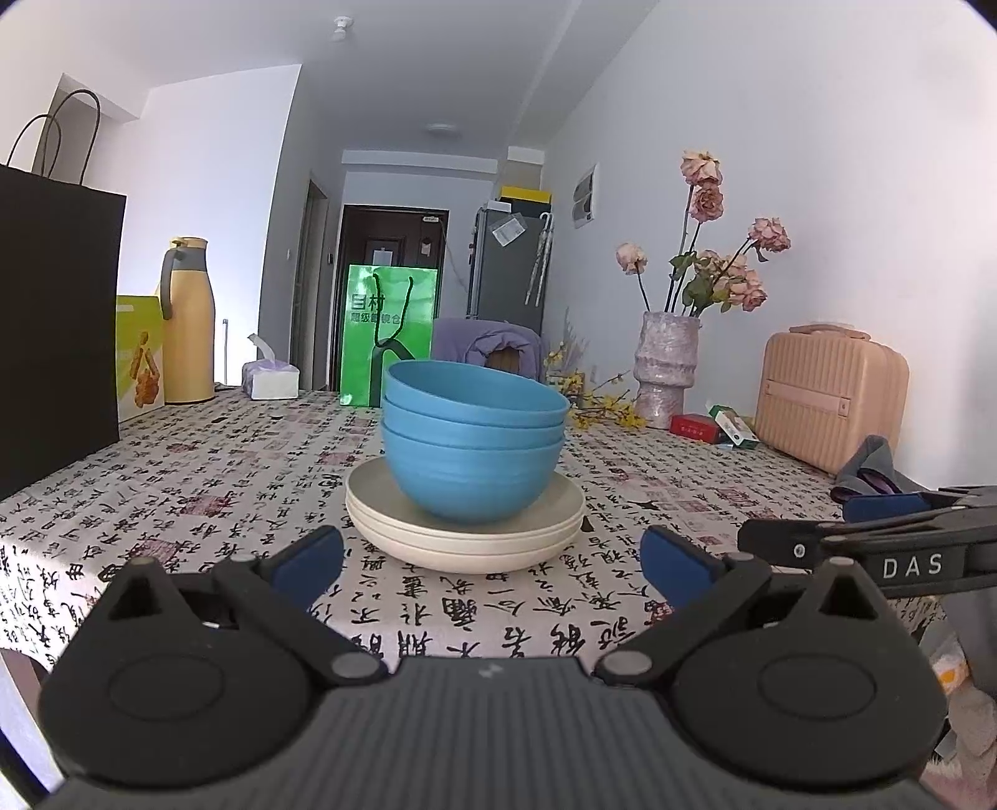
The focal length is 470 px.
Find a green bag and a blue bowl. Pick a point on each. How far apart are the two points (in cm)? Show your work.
Green bag: pixel (389, 313), depth ≈ 88.3 cm
Blue bowl: pixel (462, 485), depth ≈ 32.8 cm
Gap in the image plane ≈ 30.6 cm
Depth gap = 88.3 - 32.8 = 55.5 cm
Total distance = √(gap in the image plane² + depth gap²) = √(30.6² + 55.5²) = 63.4 cm
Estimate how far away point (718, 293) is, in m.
0.87
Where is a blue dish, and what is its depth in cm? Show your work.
Location: (406, 423)
Edge pixels: (383, 417), (553, 443)
Apparent span = √((553 - 383)² + (443 - 417)²) = 172 px
True span ≈ 12.9 cm
Depth = focal length × true span / apparent span = 470 × 12.9 / 172 = 35.2 cm
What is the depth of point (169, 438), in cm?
54.0
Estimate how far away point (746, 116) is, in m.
1.07
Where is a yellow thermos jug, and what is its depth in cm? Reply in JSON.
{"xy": [185, 296], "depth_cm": 71.9}
